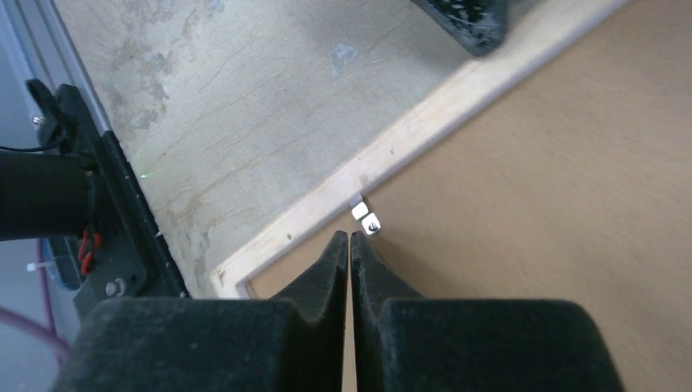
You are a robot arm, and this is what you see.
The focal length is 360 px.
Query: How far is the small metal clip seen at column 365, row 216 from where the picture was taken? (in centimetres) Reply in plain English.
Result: Relative to the camera, the small metal clip seen at column 365, row 216 sits at a depth of 16 centimetres.
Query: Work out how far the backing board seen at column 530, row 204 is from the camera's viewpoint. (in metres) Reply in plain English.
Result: Looking through the camera, the backing board seen at column 530, row 204 is about 0.13 metres away.
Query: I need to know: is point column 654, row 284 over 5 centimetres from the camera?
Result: Yes
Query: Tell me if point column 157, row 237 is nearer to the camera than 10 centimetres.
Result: No
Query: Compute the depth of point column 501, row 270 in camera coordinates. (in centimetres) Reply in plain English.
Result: Measured from the camera, point column 501, row 270 is 13 centimetres away.
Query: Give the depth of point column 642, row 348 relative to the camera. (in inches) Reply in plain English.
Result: Seen from the camera, point column 642, row 348 lies at a depth of 5 inches.
